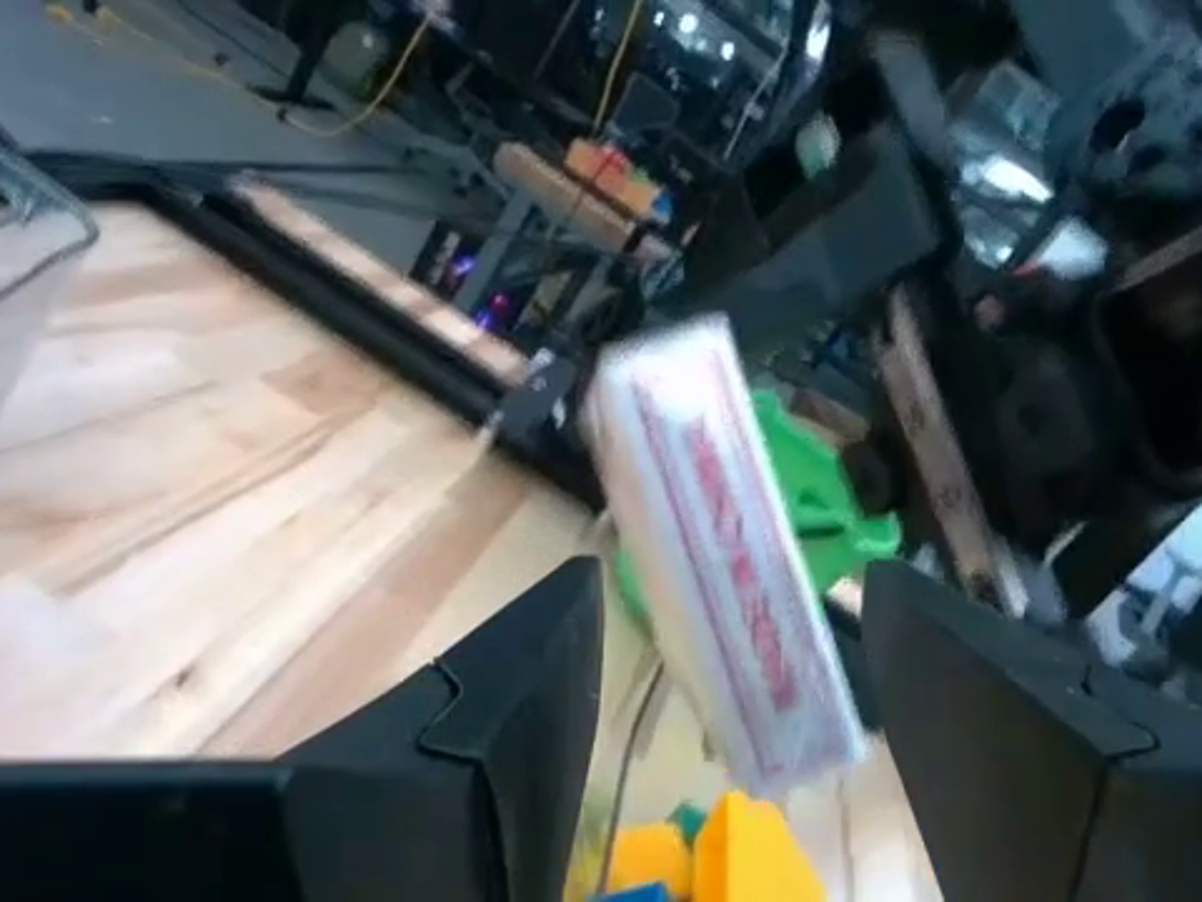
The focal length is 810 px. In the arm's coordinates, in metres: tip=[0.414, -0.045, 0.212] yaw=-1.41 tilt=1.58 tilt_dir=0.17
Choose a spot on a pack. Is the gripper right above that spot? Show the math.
Pack: pixel (719, 575)
Spot straight below the gripper: (716, 635)
Offset right in the image ≈ -0.003 m
Offset up in the image ≈ 0.006 m
Image right, in the arm's axes = (cos(yaw), sin(yaw)) = (cos(-1.41), sin(-1.41)) = (0.160, -0.987)
Image up, in the arm's axes = (-sin(yaw), cos(yaw)) = (0.987, 0.160)
Move = offset right × image right + offset up × image up = -0.003 × (0.160, -0.987) + 0.006 × (0.987, 0.160) = (0.005, 0.004) m
Target = tip + move = (0.414, -0.045) + (0.005, 0.004) = (0.419, -0.041) m
Distance to move = √(0.005² + 0.004²) = 0.006 m
Lined up (within 0.02 m)? 0.006 < 0.02, so yes
